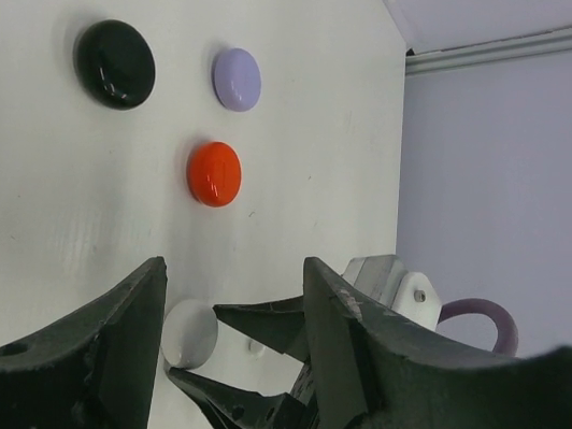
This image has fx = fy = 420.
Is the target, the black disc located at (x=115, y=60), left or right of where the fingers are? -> left
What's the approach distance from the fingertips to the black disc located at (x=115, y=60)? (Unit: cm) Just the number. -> 12.9
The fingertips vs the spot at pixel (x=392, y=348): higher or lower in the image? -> higher
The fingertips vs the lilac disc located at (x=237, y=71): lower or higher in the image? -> lower
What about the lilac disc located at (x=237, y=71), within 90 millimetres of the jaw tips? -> no
